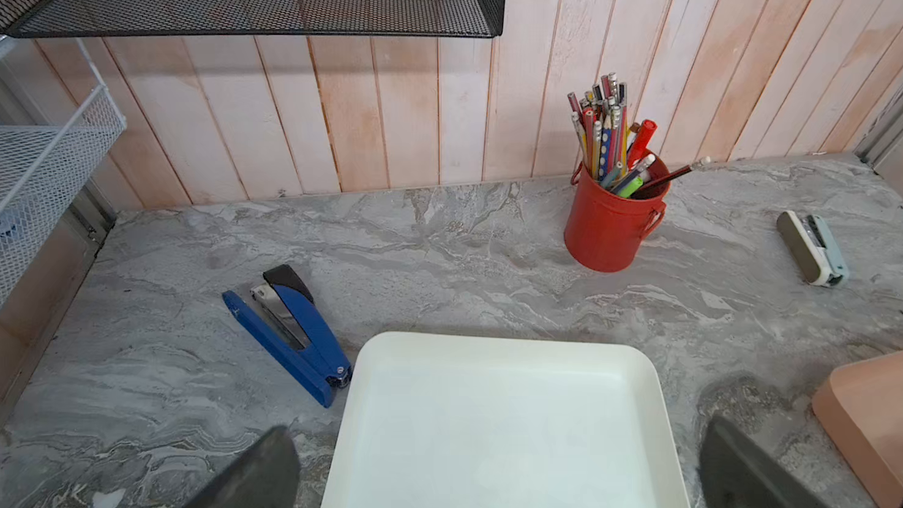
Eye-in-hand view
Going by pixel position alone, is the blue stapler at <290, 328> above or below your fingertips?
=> The blue stapler at <290, 328> appears above the fingertips in the picture.
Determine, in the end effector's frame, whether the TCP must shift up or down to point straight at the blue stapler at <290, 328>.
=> You'd move down.
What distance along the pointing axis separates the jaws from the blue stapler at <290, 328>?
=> 23.3 centimetres more.
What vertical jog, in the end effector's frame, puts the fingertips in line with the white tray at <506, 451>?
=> Shift 24.3 centimetres down.
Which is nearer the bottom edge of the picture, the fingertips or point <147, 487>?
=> Point <147, 487> is nearer the bottom of the picture than the fingertips.
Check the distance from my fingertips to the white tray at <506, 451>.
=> I'd put it at 29.1 centimetres.
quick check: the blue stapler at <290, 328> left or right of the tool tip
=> Left, as far as I can tell.
